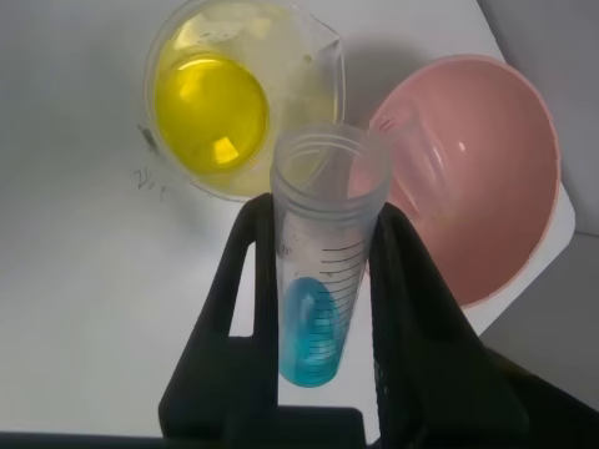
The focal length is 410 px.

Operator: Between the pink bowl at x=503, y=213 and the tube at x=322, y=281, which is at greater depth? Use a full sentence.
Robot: Between the pink bowl at x=503, y=213 and the tube at x=322, y=281, the greater distance from the camera belongs to the pink bowl.
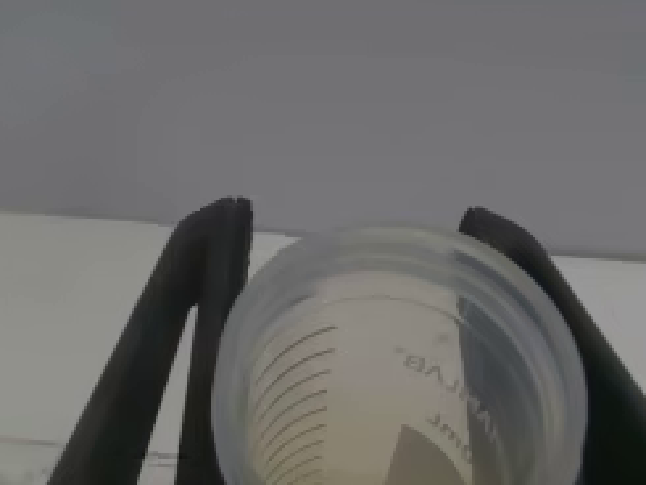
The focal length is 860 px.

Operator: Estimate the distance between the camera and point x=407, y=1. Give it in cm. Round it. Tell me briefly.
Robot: Along the camera's viewing axis, point x=407, y=1 is 34 cm out.
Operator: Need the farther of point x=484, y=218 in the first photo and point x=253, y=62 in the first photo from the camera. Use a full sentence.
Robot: From the camera's viewpoint, the farther of point x=484, y=218 in the first photo and point x=253, y=62 in the first photo is point x=484, y=218 in the first photo.
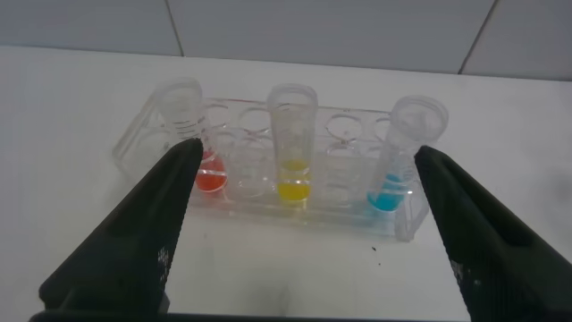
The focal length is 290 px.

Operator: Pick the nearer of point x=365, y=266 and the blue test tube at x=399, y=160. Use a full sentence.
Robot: When point x=365, y=266 and the blue test tube at x=399, y=160 are compared by distance to the camera, the closer is the blue test tube at x=399, y=160.
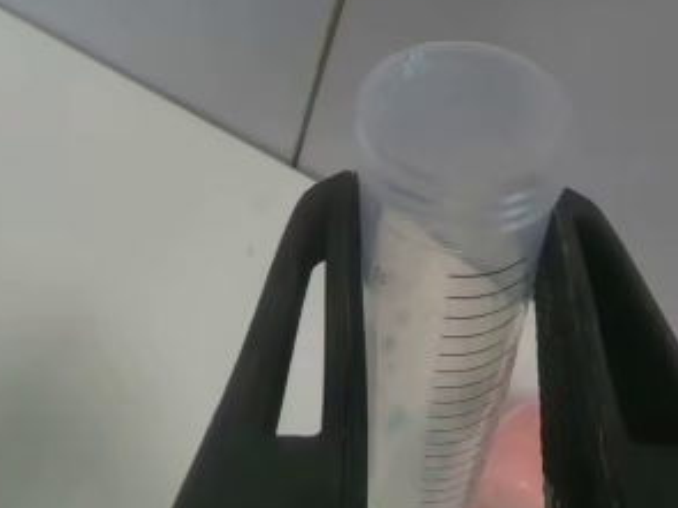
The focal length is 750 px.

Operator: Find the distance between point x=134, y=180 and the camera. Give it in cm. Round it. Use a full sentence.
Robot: By my estimate, point x=134, y=180 is 41 cm from the camera.
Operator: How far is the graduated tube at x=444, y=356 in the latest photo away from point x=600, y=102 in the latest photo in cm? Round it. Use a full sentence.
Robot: The actual distance between the graduated tube at x=444, y=356 in the latest photo and point x=600, y=102 in the latest photo is close to 20 cm.
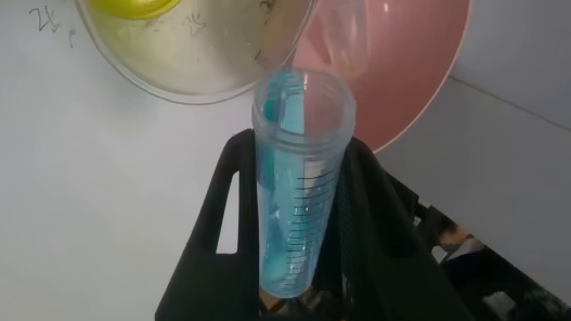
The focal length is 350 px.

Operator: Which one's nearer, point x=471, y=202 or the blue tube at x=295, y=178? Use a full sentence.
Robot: When point x=471, y=202 and the blue tube at x=295, y=178 are compared by distance to the camera, the closer is the blue tube at x=295, y=178.
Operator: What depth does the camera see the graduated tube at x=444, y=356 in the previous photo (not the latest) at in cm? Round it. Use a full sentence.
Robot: The scene depth at the graduated tube at x=444, y=356 in the previous photo (not the latest) is 13 cm.
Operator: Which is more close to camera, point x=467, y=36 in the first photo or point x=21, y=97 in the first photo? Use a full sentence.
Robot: Depth-wise, of point x=467, y=36 in the first photo and point x=21, y=97 in the first photo, the nearer is point x=21, y=97 in the first photo.
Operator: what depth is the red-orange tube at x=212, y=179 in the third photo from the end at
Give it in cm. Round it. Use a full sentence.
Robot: Along the camera's viewing axis, the red-orange tube at x=212, y=179 in the third photo from the end is 23 cm out.
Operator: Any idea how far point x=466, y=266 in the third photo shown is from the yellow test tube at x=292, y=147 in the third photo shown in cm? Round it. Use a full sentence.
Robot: The distance separating point x=466, y=266 in the third photo shown and the yellow test tube at x=292, y=147 in the third photo shown is roughly 15 cm.
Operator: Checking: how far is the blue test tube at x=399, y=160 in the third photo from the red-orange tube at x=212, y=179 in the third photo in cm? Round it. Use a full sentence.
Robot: Measured point to point, the blue test tube at x=399, y=160 in the third photo and the red-orange tube at x=212, y=179 in the third photo are 14 cm apart.
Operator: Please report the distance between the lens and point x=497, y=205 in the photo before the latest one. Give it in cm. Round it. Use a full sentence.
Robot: Point x=497, y=205 in the photo before the latest one has a depth from the camera of 10 cm.
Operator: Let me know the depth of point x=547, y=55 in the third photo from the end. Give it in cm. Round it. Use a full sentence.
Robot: From the lens, point x=547, y=55 in the third photo from the end is about 36 cm away.
